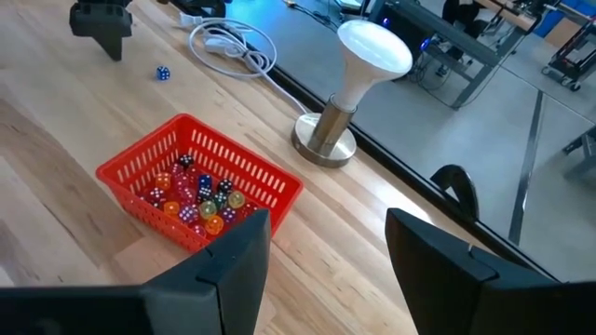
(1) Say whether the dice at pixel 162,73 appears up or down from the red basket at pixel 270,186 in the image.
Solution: up
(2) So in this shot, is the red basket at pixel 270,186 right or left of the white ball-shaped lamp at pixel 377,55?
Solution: left
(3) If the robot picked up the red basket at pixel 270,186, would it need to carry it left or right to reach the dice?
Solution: left
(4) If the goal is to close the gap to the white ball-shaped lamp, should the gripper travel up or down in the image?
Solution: up
